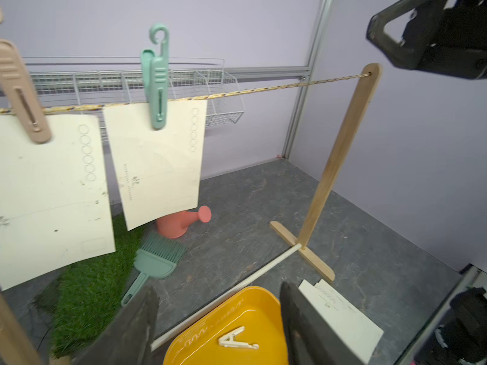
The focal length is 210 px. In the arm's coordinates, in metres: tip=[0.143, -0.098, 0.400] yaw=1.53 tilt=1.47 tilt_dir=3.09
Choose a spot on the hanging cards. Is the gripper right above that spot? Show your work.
Hanging cards: pixel (24, 196)
Where the gripper would land: below the image
Error right in the image ≈ -0.160 m
Error up in the image ≈ 0.088 m
Image right, in the arm's axes = (cos(yaw), sin(yaw)) = (cos(1.53), sin(1.53)) = (0.041, 0.999)
Image up, in the arm's axes = (-sin(yaw), cos(yaw)) = (-0.999, 0.041)
Move = error right * image right + error up * image up = -0.160 * (0.041, 0.999) + 0.088 * (-0.999, 0.041) = (-0.094, -0.156) m
Target = tip + move = (0.143, -0.098) + (-0.094, -0.156) = (0.049, -0.254) m
Length of the move = sqrt((-0.094)^2 + (-0.156)^2) = 0.182 m
Lined up (within 0.02 m)? 0.182 >= 0.02, so no
